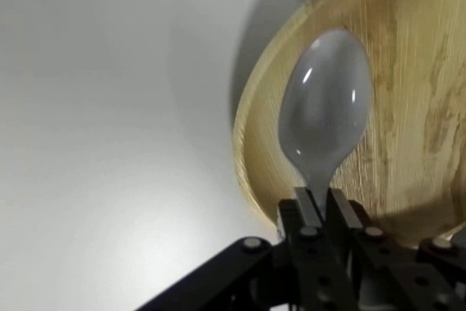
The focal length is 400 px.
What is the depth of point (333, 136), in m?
0.169
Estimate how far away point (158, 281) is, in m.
0.356
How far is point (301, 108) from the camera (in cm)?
16.6
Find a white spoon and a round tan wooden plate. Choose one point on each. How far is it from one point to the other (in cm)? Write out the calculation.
White spoon: at (325, 97), depth ≈ 16.5 cm
Round tan wooden plate: at (455, 74), depth ≈ 29.0 cm
Gap in the image plane ≈ 12.8 cm
Depth gap = 29.0 - 16.5 = 12.5 cm
Straight-line distance = √(gap in the image plane² + depth gap²) = √(12.8² + 12.5²) = 17.9 cm
